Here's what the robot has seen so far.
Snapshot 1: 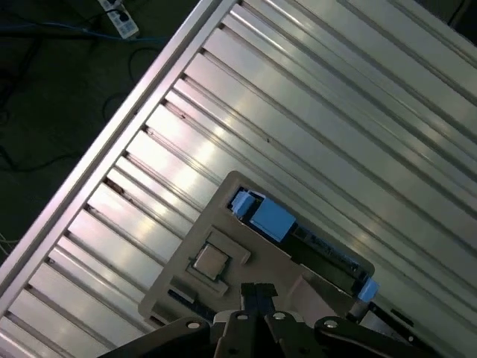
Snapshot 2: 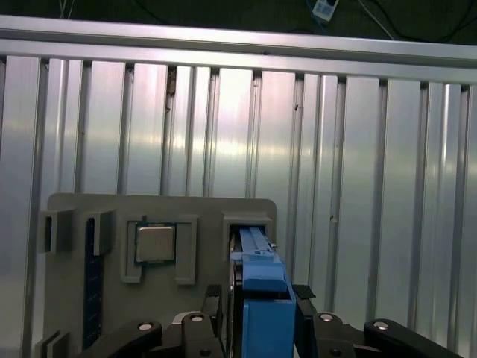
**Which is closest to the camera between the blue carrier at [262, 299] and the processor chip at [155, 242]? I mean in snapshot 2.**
the blue carrier

